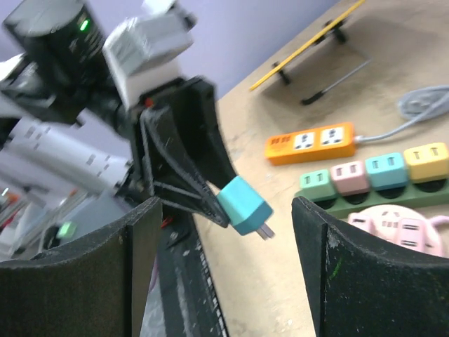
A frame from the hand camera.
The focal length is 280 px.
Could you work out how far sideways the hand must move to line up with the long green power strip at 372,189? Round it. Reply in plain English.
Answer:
0.20 m right.
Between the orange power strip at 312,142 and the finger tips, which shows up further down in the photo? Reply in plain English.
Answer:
In the photo, the finger tips appear further down.
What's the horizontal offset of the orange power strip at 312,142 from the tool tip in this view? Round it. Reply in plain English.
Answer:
Close to 0.15 m right.
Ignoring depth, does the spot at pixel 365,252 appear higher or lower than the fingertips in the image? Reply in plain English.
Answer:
The spot at pixel 365,252 is lower in the image.
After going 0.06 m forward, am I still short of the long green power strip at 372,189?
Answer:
yes
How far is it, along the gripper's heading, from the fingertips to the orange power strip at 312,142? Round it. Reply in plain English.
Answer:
That'd be 0.26 m.
